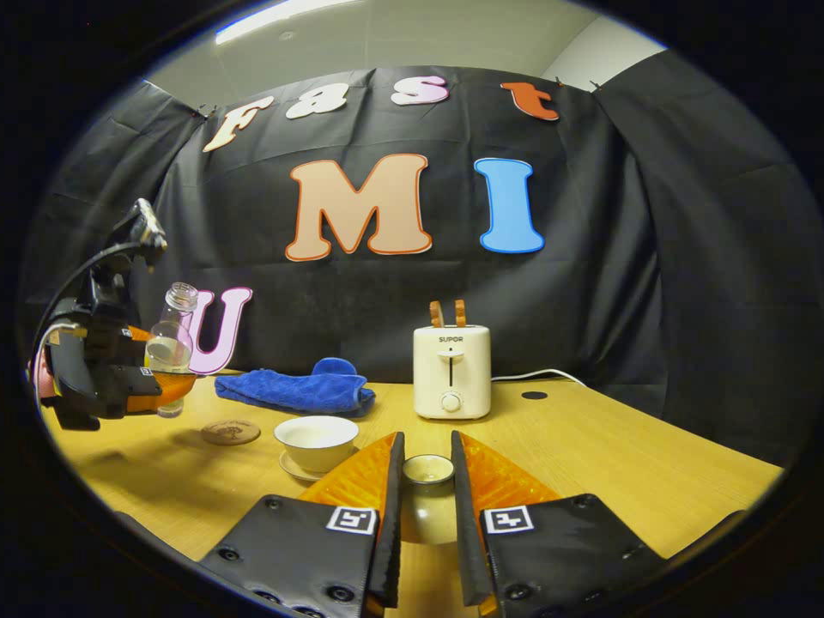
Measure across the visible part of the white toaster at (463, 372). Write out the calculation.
True span ≈ 12.3 cm
Endpoints: (413, 372), (490, 372)
Span in the image = 490 − 413 = 77 px
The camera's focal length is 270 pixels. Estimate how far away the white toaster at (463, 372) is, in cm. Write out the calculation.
Distance from the camera = focal length × true span / span in the image = 270 × 12.3 / 77 = 43.1 cm
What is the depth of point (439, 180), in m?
0.648
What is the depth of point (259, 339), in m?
0.695
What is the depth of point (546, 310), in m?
0.624
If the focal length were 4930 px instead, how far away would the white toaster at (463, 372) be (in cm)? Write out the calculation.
Distance from the camera = focal length × true span / span in the image = 4930 × 12.3 / 77 = 787.5 cm
